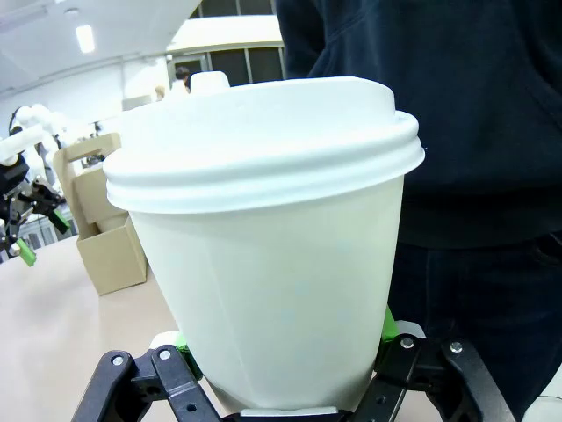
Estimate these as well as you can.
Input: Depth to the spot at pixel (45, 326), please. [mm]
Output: approx. 354 mm
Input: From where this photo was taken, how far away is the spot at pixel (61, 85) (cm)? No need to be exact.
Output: approx. 468 cm
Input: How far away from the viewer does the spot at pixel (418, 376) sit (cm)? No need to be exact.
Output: approx. 9 cm
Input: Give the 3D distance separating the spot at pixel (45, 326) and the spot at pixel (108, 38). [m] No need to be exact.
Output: approx. 5.08 m
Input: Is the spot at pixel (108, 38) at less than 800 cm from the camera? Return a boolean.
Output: true
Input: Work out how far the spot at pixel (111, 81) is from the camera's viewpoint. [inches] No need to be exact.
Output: approx. 202 in
